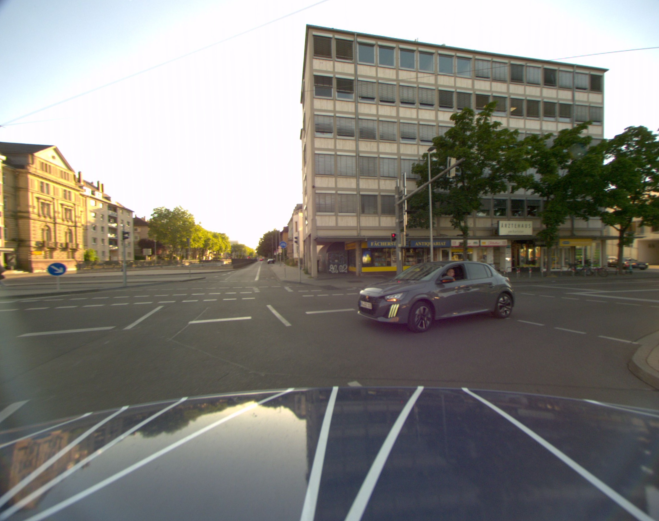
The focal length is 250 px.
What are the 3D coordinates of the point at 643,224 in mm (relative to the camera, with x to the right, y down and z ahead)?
(25576, -2933, 19750)

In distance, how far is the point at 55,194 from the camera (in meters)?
44.9

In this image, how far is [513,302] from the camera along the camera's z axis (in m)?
6.03

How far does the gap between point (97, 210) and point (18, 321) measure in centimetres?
6852

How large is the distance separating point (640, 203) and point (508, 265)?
1061 centimetres

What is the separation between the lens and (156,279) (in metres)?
21.9

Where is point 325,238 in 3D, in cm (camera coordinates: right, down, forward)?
(-24, -155, 1792)

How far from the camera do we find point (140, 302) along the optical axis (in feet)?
33.2

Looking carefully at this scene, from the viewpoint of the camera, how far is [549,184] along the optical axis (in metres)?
15.6

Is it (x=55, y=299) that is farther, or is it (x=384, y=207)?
(x=384, y=207)

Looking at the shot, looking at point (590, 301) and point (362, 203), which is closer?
point (590, 301)

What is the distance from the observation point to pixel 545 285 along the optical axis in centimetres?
1588

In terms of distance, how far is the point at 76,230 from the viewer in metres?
49.6

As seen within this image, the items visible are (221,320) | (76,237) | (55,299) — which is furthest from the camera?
(76,237)

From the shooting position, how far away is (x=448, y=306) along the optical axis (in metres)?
5.24

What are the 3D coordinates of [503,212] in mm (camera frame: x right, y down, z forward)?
(19414, -5284, 27361)

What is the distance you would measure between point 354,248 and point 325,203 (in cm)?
463

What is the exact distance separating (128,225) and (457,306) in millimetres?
88739

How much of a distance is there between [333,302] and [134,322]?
610 cm

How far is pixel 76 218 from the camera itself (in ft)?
163

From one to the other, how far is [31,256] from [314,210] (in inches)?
1959

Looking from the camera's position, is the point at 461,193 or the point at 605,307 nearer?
the point at 605,307

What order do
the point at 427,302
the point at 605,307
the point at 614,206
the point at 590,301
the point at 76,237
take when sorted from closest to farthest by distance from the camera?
the point at 427,302 < the point at 605,307 < the point at 590,301 < the point at 614,206 < the point at 76,237
